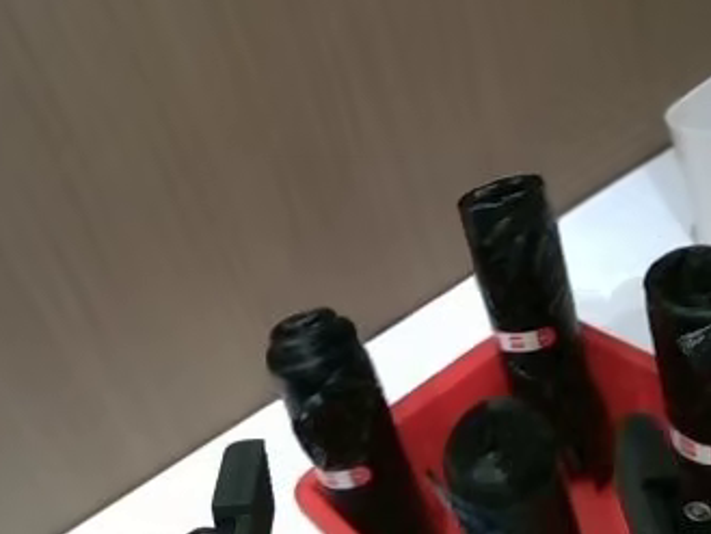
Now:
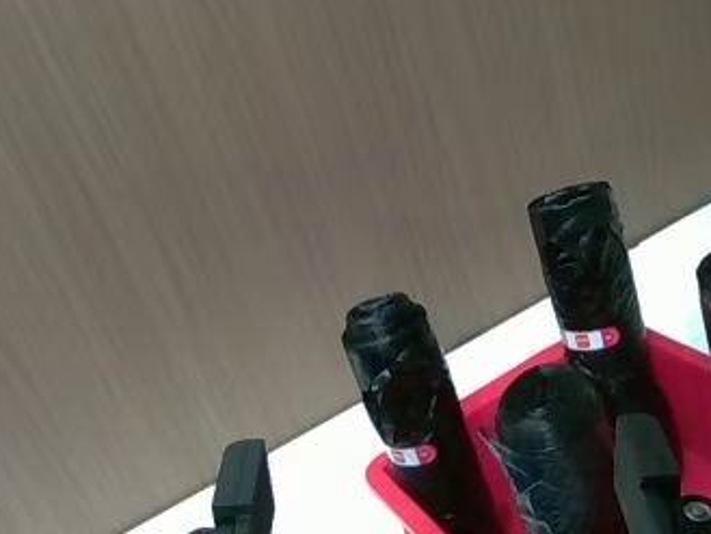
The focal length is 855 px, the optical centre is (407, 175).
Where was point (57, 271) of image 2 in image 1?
out of view
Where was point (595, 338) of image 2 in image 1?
[530, 339]
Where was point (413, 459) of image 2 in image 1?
[347, 481]
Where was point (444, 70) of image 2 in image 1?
[360, 47]
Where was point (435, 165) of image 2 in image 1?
[353, 148]
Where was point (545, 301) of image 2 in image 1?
[472, 291]
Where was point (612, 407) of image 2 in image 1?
[548, 408]
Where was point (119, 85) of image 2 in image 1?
[1, 74]
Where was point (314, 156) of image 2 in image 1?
[224, 144]
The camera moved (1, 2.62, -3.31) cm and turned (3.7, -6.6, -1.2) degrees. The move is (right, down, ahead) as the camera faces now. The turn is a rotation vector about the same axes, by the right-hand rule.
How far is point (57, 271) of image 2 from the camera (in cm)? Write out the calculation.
Same point in image 1: out of view, so can't triangulate
Depth by eye ≈ 51.8 cm
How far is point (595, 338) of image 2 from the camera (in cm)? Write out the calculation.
Same point in image 1: (530, 339)
Lens distortion: small
Without the rotation = (530, 339) rotated by (-3.7, 6.6, 1.2) degrees = (631, 405)
Disparity in y = 405 − 338 = 67 px
Pixels from centre = 405 − 175 = 230 px
Depth = (focal length × move down − pixels from centre × move ahead) / disparity = (855 × 2.62 − 230 × (-3.31)) / 67 = (2240.1 − (-761.3)) / 67 = 3001.4 / 67 = 44.8 cm
